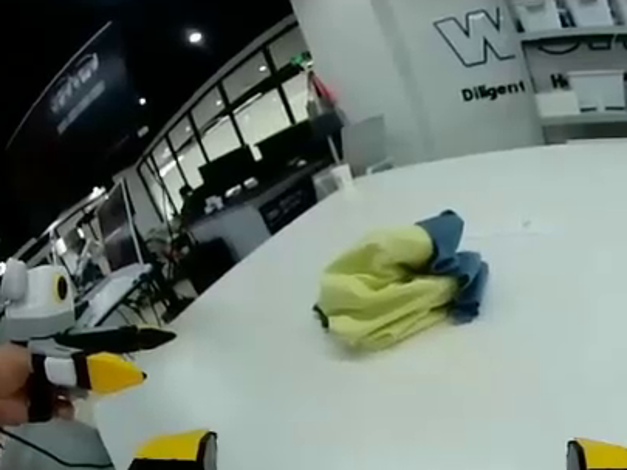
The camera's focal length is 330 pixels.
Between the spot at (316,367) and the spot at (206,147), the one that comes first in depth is the spot at (316,367).
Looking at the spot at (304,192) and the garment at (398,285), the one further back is the spot at (304,192).
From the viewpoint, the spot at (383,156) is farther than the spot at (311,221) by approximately 146 centimeters.
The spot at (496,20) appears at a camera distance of 185 centimeters.
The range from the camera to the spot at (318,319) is 45 centimeters.
